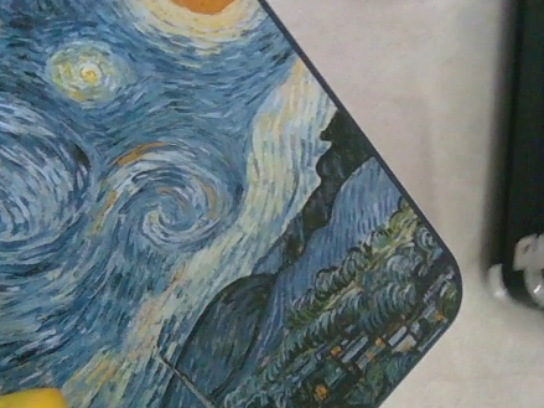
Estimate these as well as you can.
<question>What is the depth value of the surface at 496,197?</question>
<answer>Around 23 centimeters.</answer>
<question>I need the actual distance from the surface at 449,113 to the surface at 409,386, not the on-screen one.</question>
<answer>Around 13 centimeters.</answer>
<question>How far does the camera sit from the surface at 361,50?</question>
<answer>Around 23 centimeters.</answer>
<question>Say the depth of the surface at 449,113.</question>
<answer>Around 24 centimeters.</answer>
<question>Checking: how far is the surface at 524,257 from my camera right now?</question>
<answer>Around 19 centimeters.</answer>
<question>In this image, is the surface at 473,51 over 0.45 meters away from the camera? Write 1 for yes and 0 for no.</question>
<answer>0</answer>
